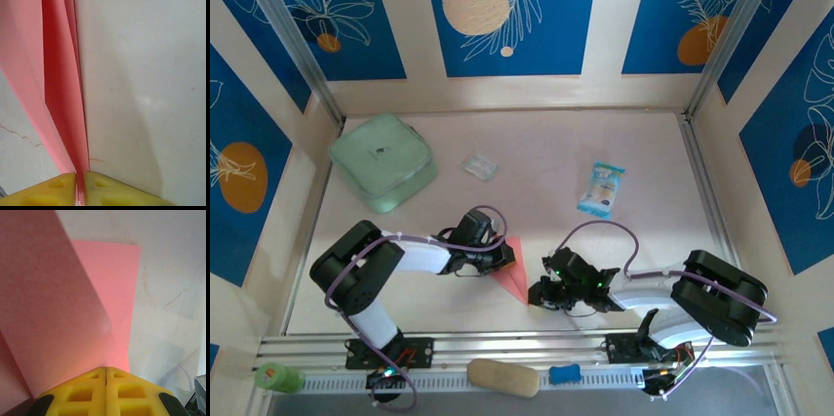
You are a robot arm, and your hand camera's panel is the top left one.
In the end effector's frame, the paper at [59, 69]'s up/down displacement from the approach line is 4.6cm up.
Seen from the wrist camera, the paper at [59, 69] is offset from the fingertips by 0.8cm left.
The distance between the camera and the paper at [59, 69] comes out to 8.4cm.
